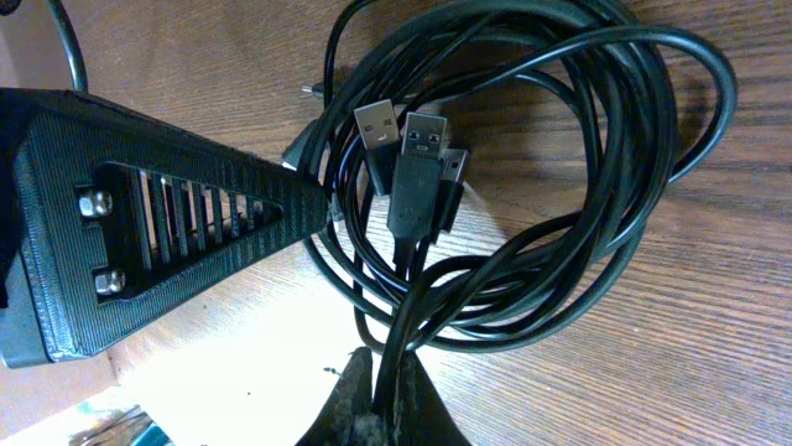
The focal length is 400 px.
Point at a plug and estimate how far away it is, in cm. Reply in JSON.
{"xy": [375, 117], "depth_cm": 12.0}
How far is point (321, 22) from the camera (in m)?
0.172
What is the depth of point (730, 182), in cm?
9.8
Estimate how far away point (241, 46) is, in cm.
21.3
